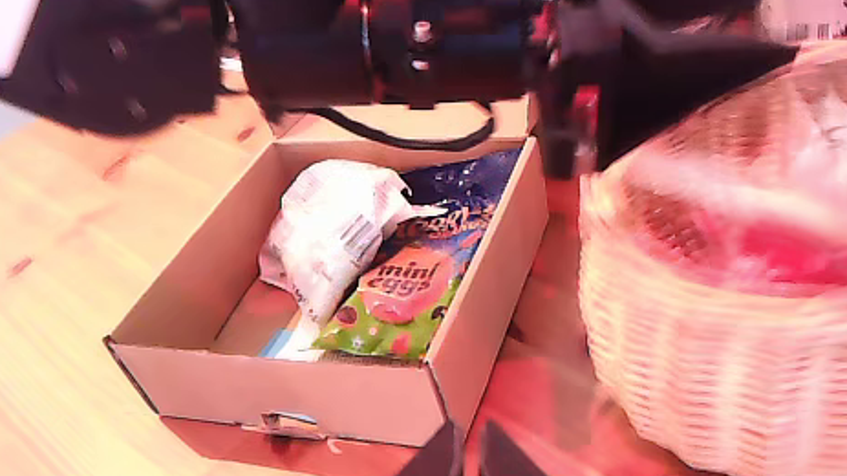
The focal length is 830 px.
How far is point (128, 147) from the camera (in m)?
0.773
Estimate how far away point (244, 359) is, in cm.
41.4
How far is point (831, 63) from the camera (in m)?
0.414
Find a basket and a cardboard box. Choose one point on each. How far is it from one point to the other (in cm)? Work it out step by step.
Basket: at (763, 389), depth ≈ 32.0 cm
Cardboard box: at (202, 310), depth ≈ 51.9 cm
Gap in the image plane ≈ 27.9 cm
Depth gap = 51.9 - 32.0 = 19.9 cm
Total distance = √(gap in the image plane² + depth gap²) = √(27.9² + 19.9²) = 34.3 cm
